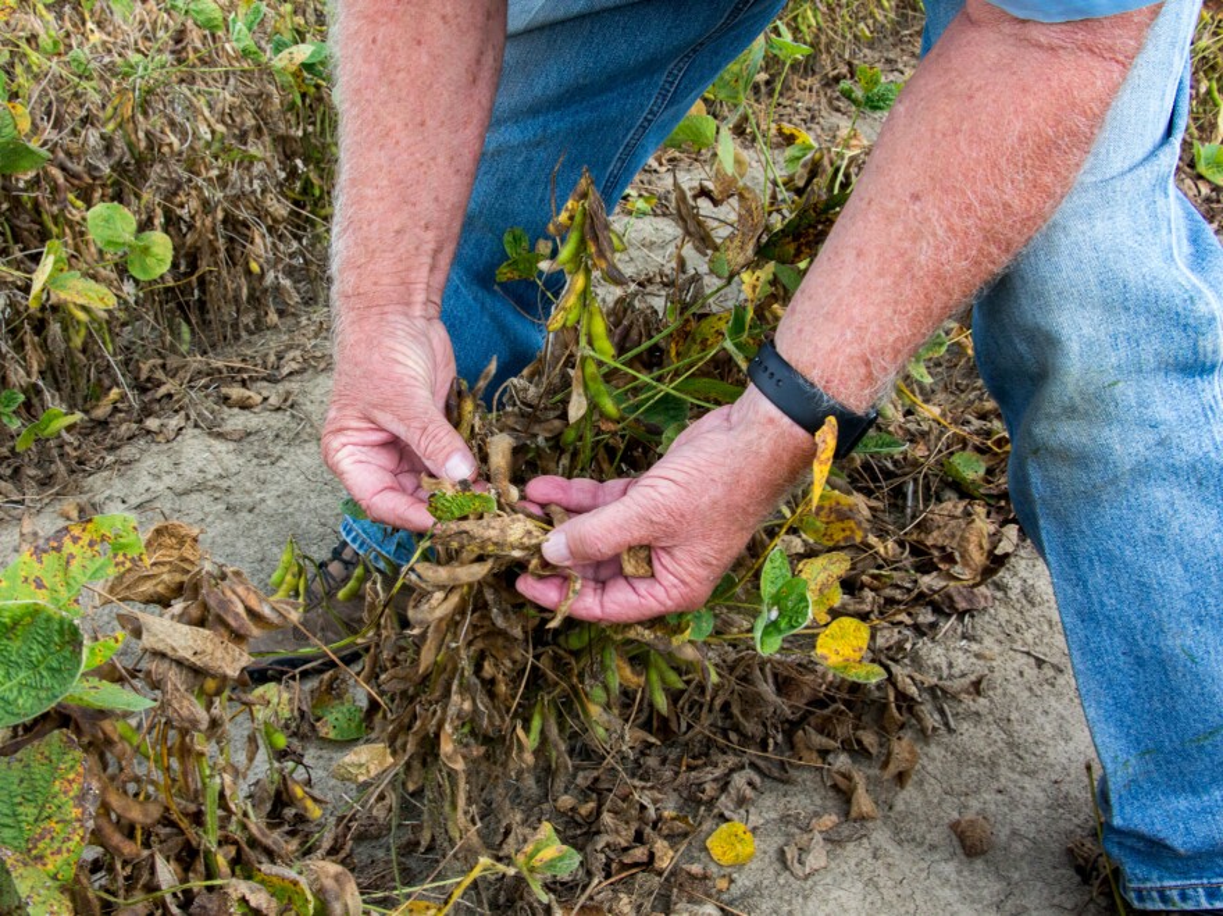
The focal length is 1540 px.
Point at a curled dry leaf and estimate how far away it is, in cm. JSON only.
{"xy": [185, 644], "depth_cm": 68.0}
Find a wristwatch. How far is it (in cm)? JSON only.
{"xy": [806, 399], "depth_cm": 79.8}
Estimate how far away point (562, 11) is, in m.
1.06
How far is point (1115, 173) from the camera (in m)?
0.89
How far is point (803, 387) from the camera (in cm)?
79.8
